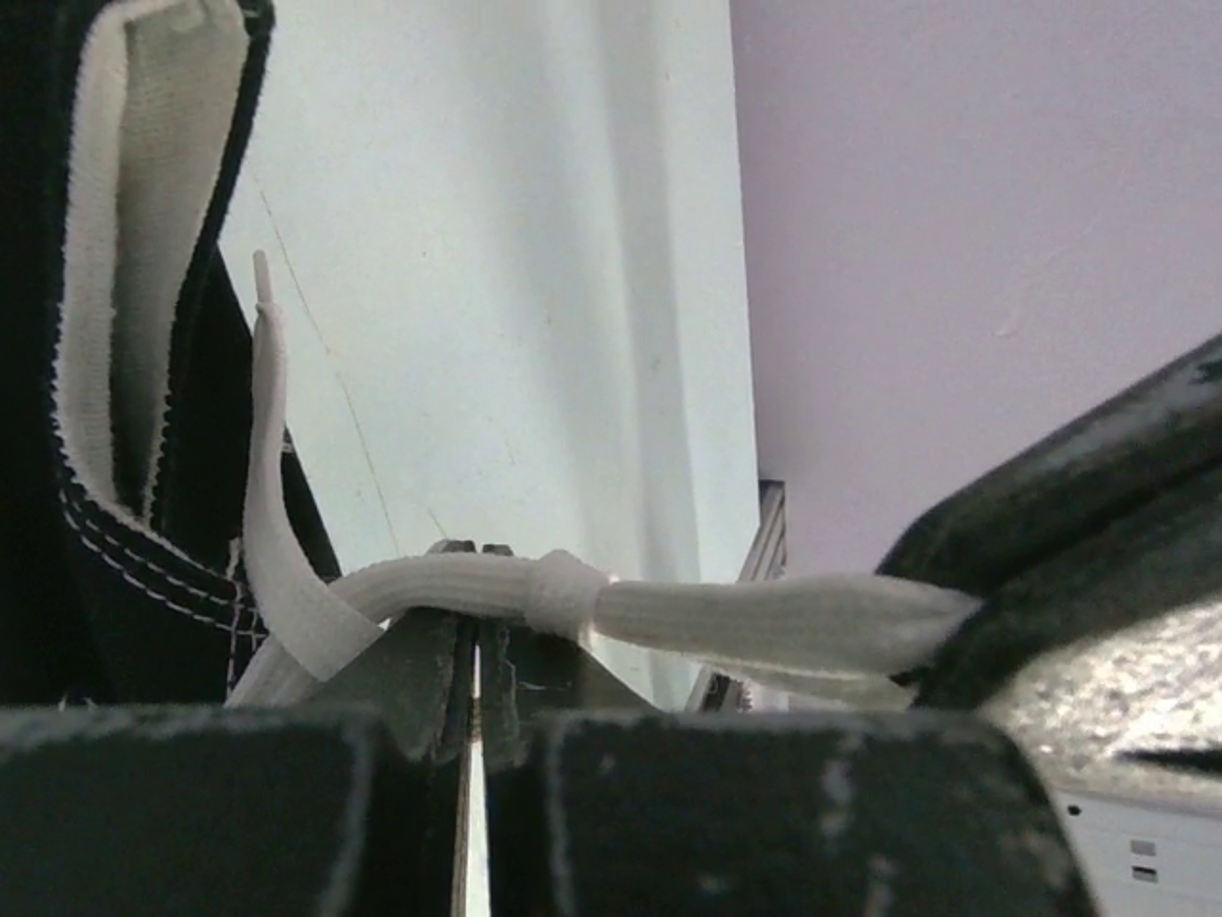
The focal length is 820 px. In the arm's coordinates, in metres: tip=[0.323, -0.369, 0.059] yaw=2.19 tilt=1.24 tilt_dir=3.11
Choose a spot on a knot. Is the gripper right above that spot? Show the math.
Knot: pixel (566, 581)
Spot straight below the gripper: (268, 540)
Gap right in the image ≈ -0.040 m (measured in the arm's xy plane; from this camera angle, the point appears right of the landing spot)
Gap up in the image ≈ 0.005 m (measured in the arm's xy plane; from this camera angle, the point appears below the landing spot)
Image right, in the arm's axes = (cos(yaw), sin(yaw)) = (cos(2.19), sin(2.19)) = (-0.580, 0.814)
Image up, in the arm's axes = (-sin(yaw), cos(yaw)) = (-0.814, -0.580)
Move = gap right × image right + gap up × image up = -0.040 × (-0.580, 0.814) + 0.005 × (-0.814, -0.580) = (0.019, -0.035) m
New position = tip + move = (0.323, -0.369) + (0.019, -0.035) = (0.342, -0.404) m
Length of the move = √(0.019² + (-0.035)²) = 0.040 m
Lined up (within 0.02 m)? 0.040 ≥ 0.02, so no
